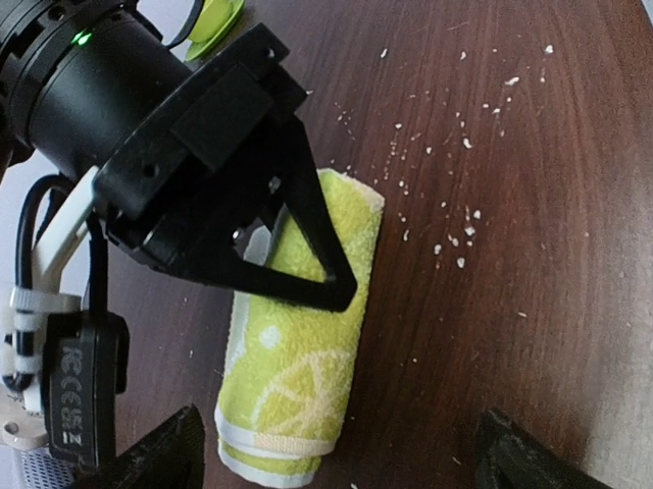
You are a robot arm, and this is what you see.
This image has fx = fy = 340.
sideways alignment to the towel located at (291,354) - Left 2 cm.
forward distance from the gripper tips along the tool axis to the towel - 3 cm.
